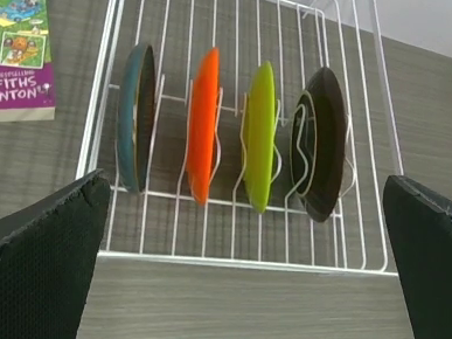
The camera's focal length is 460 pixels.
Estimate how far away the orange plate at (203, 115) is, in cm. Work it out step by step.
Physical size ≈ 12.7 cm
Opposite edges: (196, 200), (208, 53)
Apparent size = √((208 - 196)² + (200 - 53)²) = 147 px
Distance = focal length · physical size / apparent size = 460 · 12.7 / 147 = 39.7 cm
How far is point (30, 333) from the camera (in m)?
0.094
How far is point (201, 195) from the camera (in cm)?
38.1
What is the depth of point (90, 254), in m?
0.129
